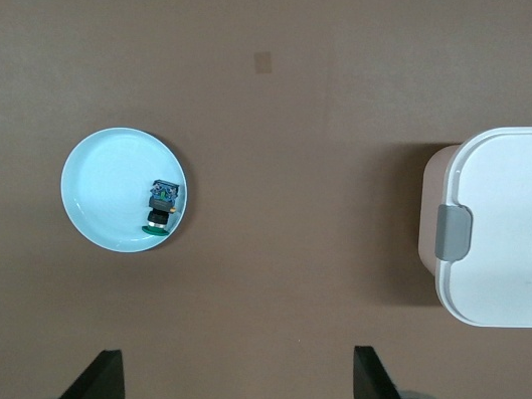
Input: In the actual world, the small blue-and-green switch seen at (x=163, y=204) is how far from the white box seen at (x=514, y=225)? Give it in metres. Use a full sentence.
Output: The 3D distance between the small blue-and-green switch and the white box comes to 0.447 metres.
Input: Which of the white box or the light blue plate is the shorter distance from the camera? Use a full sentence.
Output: Of the light blue plate and the white box, the one nearer the lens is the white box.
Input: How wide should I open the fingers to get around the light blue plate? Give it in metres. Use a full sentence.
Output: The true width of the light blue plate is 0.186 metres.
